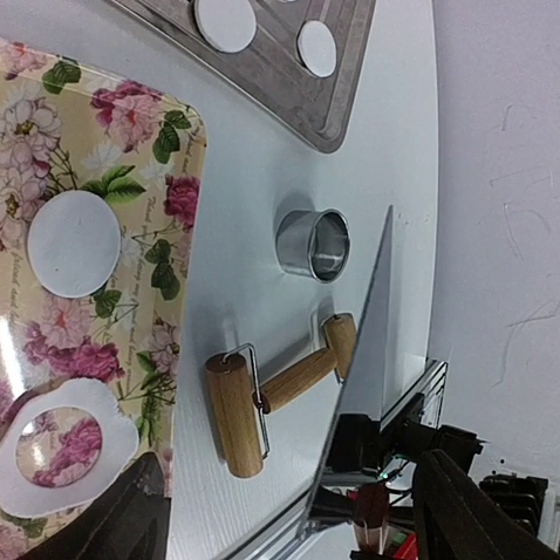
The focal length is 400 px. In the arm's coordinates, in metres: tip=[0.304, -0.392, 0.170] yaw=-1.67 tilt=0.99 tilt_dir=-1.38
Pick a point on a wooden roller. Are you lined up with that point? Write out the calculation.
Wooden roller: at (230, 383)
Going straight down, the gripper lands at: (52, 337)
Offset right in the picture ≈ 0.106 m
Offset up in the picture ≈ -0.058 m
Picture right, in the arm's axes = (cos(yaw), sin(yaw)) = (cos(-1.67), sin(-1.67)) = (-0.099, -0.995)
Picture up, in the arm's axes = (-sin(yaw), cos(yaw)) = (0.995, -0.099)
Move = offset right × picture right + offset up × picture up = 0.106 × (-0.099, -0.995) + (-0.058) × (0.995, -0.099) = (-0.068, -0.100) m
Target = tip + move = (0.304, -0.392) + (-0.068, -0.100) = (0.236, -0.492) m
Distance to move = √((-0.068)² + (-0.100)²) = 0.121 m
Lined up (within 0.02 m)? 0.121 ≥ 0.02, so no
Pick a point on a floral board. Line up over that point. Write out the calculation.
Floral board: at (32, 125)
Going straight down, the gripper lands at: (52, 337)
Offset right in the picture ≈ -0.003 m
Offset up in the picture ≈ 0.109 m
Picture right, in the arm's axes = (cos(yaw), sin(yaw)) = (cos(-1.67), sin(-1.67)) = (-0.099, -0.995)
Picture up, in the arm's axes = (-sin(yaw), cos(yaw)) = (0.995, -0.099)
Move = offset right × picture right + offset up × picture up = -0.003 × (-0.099, -0.995) + 0.109 × (0.995, -0.099) = (0.109, -0.008) m
Target = tip + move = (0.304, -0.392) + (0.109, -0.008) = (0.413, -0.400) m
Distance to move = √(0.109² + (-0.008)²) = 0.109 m
Already lined up (within 0.02 m)? 0.109 ≥ 0.02, so no
